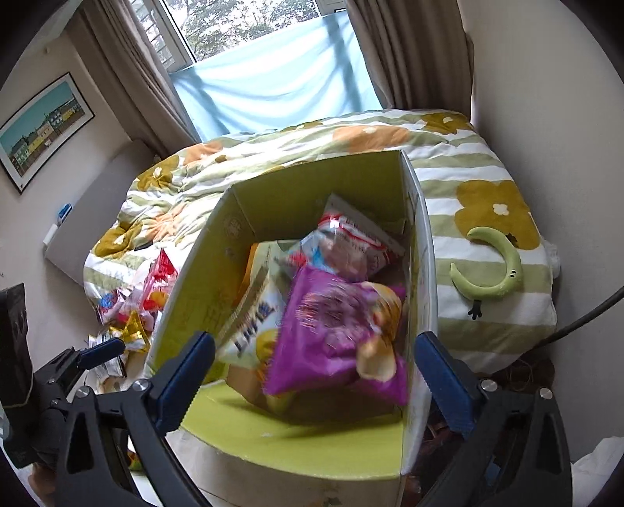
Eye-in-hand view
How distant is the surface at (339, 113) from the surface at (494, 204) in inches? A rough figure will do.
It's about 45 inches.
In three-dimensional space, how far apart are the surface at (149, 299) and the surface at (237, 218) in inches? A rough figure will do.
Close to 8 inches.
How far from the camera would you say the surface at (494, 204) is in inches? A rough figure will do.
Close to 19 inches.
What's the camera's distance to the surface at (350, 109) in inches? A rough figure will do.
Looks like 48 inches.
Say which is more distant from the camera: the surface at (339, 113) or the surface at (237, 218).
It's the surface at (339, 113).
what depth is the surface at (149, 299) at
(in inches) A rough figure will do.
Around 12 inches.
